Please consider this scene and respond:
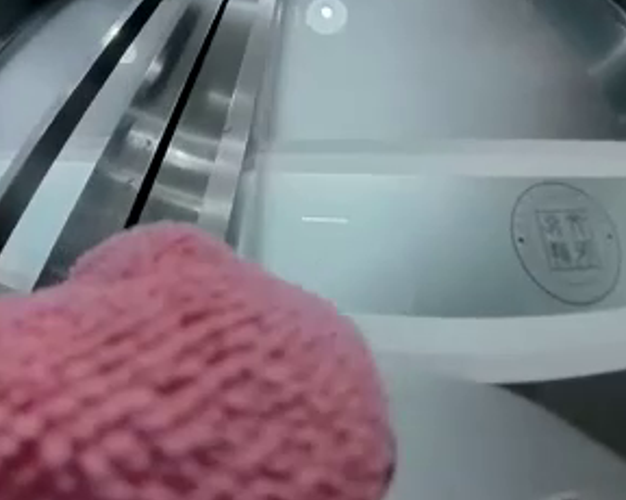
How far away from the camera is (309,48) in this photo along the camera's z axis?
1.463 ft

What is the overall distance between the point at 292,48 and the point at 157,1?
0.279m

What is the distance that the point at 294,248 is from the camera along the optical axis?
0.315 m

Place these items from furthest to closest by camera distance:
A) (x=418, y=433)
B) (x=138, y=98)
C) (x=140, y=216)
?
(x=138, y=98)
(x=140, y=216)
(x=418, y=433)

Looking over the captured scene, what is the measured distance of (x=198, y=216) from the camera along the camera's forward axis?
0.997 ft

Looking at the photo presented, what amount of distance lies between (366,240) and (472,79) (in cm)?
27.5

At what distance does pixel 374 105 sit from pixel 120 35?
384 millimetres

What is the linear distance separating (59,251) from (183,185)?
15.9 centimetres

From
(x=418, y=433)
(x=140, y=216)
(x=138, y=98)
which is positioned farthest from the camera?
(x=138, y=98)

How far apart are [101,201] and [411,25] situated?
0.527 m

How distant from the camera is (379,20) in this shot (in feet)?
1.542

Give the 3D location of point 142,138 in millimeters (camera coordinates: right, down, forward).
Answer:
(-209, -135, 353)

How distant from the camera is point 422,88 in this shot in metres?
0.397

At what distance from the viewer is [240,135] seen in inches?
13.04

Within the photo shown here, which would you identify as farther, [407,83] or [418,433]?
[407,83]

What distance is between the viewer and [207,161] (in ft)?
1.098

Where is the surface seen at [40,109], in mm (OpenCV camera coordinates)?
(-497, -242, 426)

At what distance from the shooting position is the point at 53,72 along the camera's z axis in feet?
1.567

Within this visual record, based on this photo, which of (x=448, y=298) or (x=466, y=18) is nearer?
(x=448, y=298)

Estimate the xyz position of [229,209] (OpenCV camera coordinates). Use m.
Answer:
(-0.077, -0.036, 0.303)

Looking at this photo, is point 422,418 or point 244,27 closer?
point 422,418

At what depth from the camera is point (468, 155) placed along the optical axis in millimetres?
351

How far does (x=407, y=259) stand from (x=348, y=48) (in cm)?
32.9
